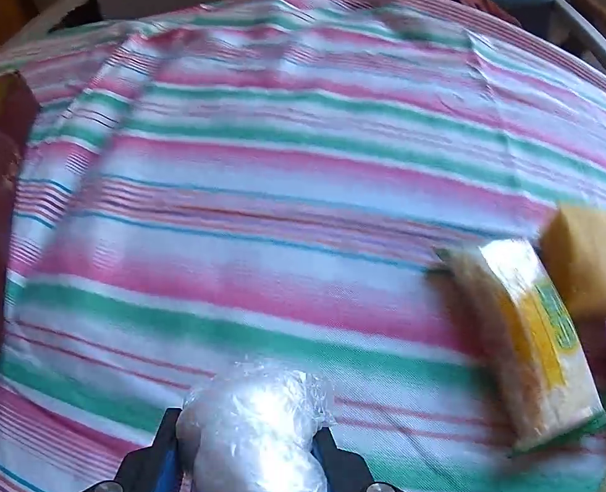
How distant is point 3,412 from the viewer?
135 mm

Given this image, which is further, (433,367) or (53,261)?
(53,261)

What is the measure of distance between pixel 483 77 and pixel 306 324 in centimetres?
28.5

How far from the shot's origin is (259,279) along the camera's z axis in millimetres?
179

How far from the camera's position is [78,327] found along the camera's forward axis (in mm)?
160

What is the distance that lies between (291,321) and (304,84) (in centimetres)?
19.0

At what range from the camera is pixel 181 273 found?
0.181 m

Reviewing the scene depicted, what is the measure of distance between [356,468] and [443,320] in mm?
104

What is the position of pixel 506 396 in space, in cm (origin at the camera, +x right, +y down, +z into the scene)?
(9.4, 6.1, 14.4)

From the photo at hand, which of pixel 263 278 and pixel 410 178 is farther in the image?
pixel 410 178

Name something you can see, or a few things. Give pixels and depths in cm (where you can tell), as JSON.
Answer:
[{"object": "rice-cracker pack", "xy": [529, 345], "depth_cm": 13.9}, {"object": "yellow cake", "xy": [597, 262]}, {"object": "striped cloth", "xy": [244, 184], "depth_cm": 21.4}]

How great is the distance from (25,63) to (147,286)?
0.472m

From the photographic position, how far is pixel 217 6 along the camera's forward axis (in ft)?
1.470

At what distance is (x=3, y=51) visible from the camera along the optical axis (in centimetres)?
54.8

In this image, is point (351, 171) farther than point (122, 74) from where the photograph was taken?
No

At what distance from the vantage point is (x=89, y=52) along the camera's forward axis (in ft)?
1.178

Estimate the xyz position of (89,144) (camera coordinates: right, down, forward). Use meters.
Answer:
(-0.160, -0.087, 0.255)

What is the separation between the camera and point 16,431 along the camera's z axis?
129 mm
